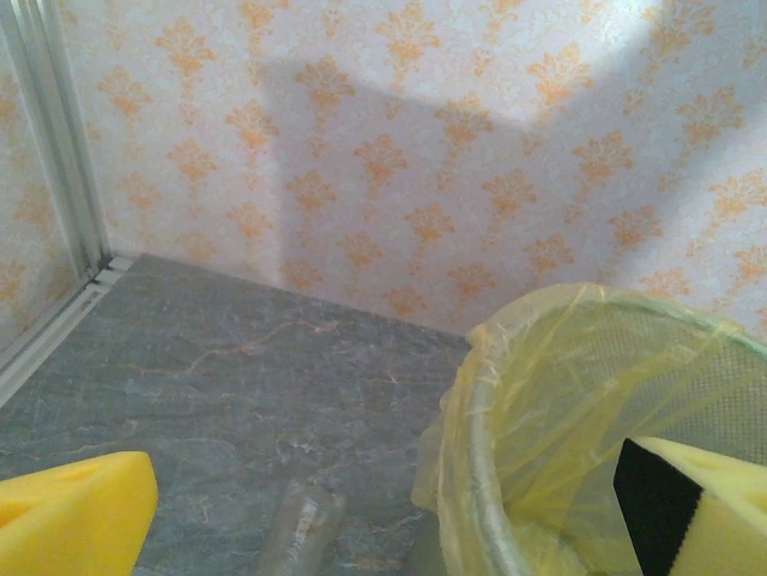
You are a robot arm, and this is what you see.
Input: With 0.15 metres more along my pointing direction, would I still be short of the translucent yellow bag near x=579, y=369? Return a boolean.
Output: True
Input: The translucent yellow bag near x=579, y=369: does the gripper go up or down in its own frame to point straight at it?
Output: You'd move down.
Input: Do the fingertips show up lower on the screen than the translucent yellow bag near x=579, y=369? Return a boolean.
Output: True.
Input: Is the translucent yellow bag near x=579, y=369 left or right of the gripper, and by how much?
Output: 13.9 centimetres to the right or so.
